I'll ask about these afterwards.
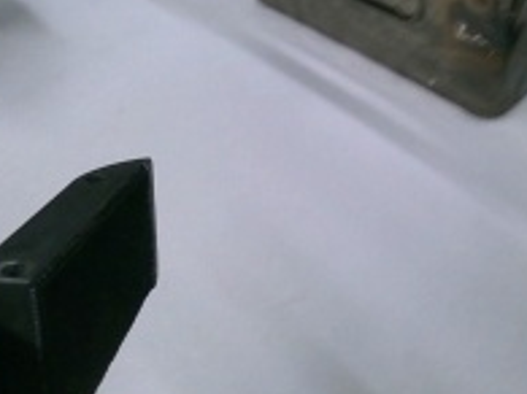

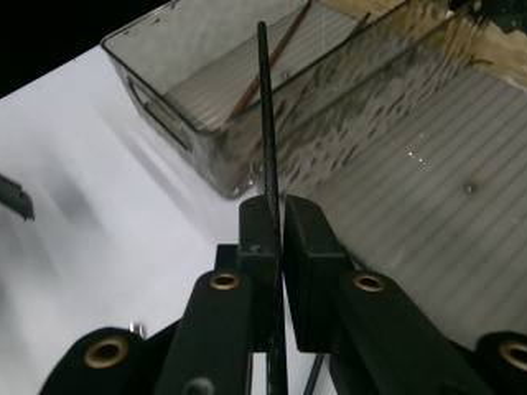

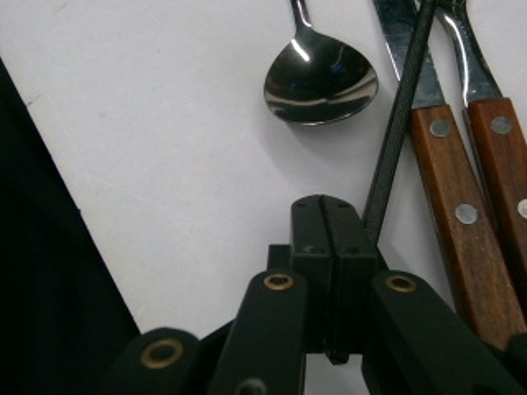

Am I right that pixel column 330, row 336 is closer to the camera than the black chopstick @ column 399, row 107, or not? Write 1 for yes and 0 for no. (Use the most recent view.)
1

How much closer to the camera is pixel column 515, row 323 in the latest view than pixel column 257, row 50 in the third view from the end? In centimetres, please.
18.7

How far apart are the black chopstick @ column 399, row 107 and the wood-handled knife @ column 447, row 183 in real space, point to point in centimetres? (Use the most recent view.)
2.9

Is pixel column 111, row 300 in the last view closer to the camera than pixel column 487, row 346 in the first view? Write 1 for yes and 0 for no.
1

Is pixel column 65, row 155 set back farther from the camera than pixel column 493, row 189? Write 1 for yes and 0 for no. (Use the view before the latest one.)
1

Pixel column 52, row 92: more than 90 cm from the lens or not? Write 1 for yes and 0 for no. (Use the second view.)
0

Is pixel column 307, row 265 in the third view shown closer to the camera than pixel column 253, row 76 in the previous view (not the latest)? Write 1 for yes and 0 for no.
1

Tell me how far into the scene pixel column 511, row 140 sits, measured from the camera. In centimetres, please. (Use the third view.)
10.1

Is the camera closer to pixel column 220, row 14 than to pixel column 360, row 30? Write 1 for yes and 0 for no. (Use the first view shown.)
0

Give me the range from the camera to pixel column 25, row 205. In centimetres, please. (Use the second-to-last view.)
22.4

